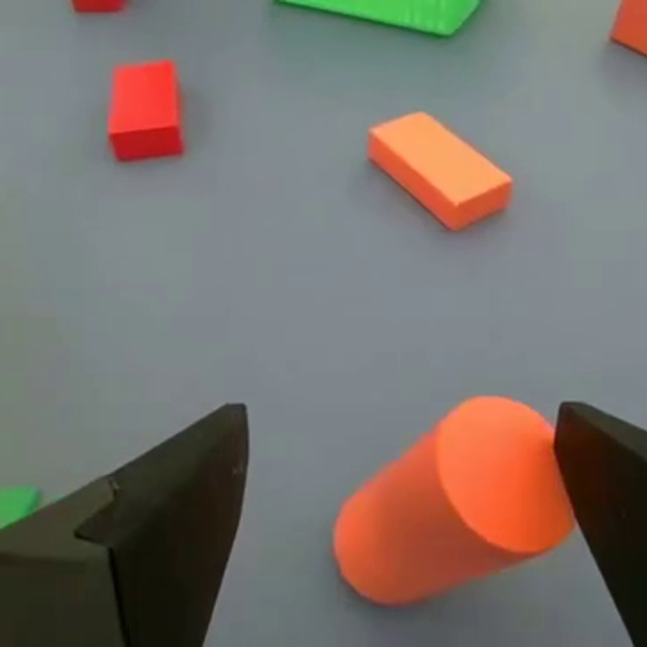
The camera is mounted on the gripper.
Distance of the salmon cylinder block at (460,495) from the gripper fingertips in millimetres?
17 millimetres
